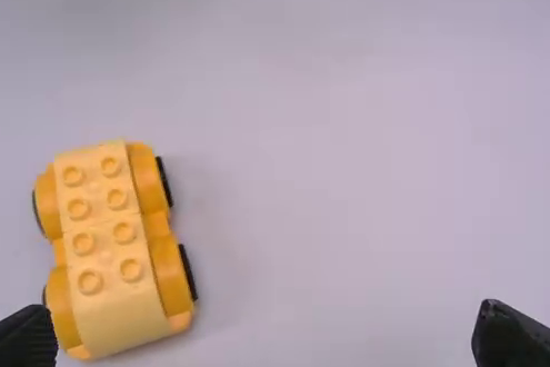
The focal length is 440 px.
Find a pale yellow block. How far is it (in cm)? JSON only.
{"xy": [95, 178], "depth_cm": 18.9}
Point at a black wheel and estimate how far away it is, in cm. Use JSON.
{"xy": [159, 159], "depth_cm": 21.8}
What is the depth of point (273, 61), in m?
0.278
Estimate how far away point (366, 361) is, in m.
0.196
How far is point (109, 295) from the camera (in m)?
0.167
